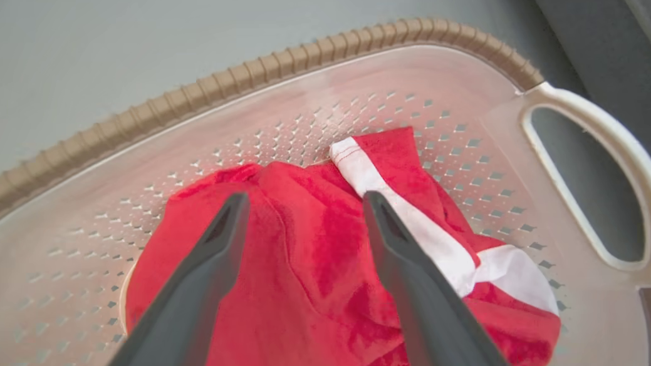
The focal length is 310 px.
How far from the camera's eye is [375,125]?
0.735 ft

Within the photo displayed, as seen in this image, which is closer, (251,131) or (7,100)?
(251,131)

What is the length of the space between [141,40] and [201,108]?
0.734 ft

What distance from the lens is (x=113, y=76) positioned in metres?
0.267

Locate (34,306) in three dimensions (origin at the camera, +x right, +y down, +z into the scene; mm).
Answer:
(-139, 59, 135)

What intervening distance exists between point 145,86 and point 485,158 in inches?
11.30

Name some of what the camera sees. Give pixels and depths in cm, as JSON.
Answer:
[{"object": "basket", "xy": [291, 63], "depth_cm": 13.3}]

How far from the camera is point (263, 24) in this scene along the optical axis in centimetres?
30.9

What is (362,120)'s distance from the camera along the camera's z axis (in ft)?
0.707

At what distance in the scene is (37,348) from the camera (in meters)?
0.137

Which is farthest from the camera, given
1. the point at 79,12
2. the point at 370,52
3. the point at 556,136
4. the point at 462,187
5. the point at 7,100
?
the point at 556,136

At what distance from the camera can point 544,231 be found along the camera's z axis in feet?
0.591

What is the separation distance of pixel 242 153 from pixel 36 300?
12.5 centimetres

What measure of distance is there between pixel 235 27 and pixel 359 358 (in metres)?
0.307

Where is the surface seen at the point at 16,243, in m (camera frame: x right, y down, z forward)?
(-0.125, 0.024, 0.115)

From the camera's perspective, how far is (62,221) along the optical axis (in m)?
0.128

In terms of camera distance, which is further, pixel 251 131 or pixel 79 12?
pixel 79 12

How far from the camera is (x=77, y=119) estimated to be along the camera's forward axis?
25.4 centimetres
